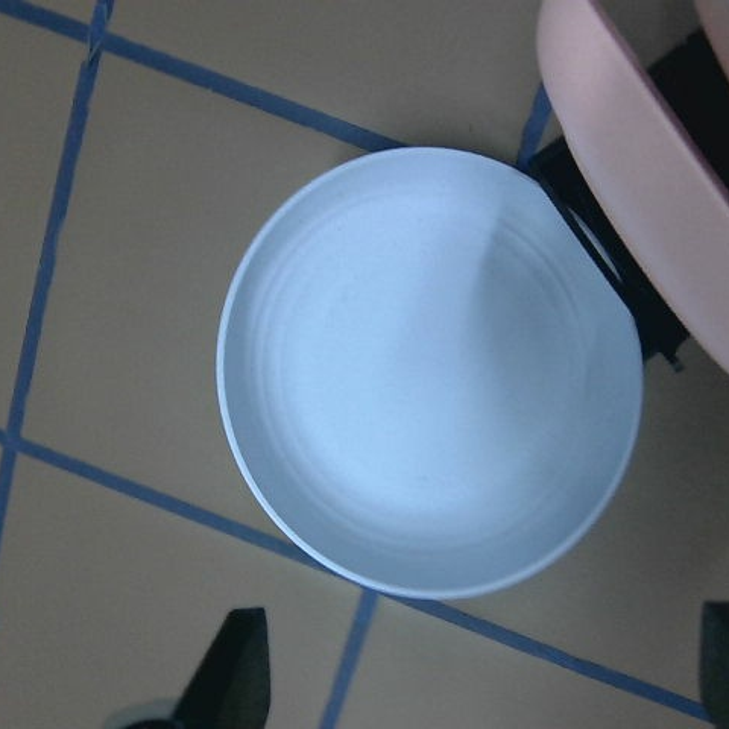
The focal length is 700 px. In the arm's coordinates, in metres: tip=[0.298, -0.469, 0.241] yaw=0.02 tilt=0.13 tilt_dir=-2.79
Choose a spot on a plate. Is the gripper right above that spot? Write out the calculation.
Plate: pixel (432, 368)
Going straight down, the gripper lands at: (501, 414)
Error right in the picture ≈ -0.035 m
Error up in the picture ≈ 0.025 m
Picture right, in the arm's axes = (cos(yaw), sin(yaw)) = (cos(0.02), sin(0.02)) = (1.000, 0.020)
Picture up, in the arm's axes = (-sin(yaw), cos(yaw)) = (-0.020, 1.000)
Move = error right × picture right + error up × picture up = -0.035 × (1.000, 0.020) + 0.025 × (-0.020, 1.000) = (-0.036, 0.024) m
Goal = tip + move = (0.298, -0.469) + (-0.036, 0.024) = (0.262, -0.445) m
Length of the move = √((-0.036)² + 0.024²) = 0.043 m
Lined up (within 0.02 m)? 0.043 ≥ 0.02, so no
